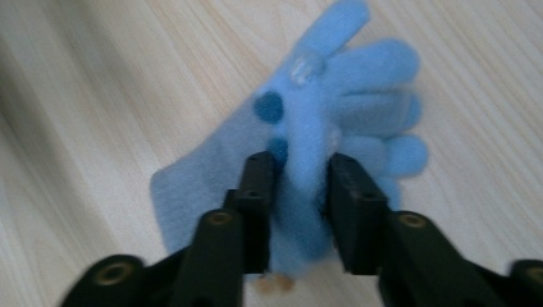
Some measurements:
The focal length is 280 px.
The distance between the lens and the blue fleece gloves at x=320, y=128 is 3.2 in.
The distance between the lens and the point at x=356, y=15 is 3.4 in.
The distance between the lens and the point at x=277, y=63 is 5.9 in.
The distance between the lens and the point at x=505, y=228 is 5.1 in.
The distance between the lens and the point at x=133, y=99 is 6.1 in.
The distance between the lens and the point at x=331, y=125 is 3.3 in.
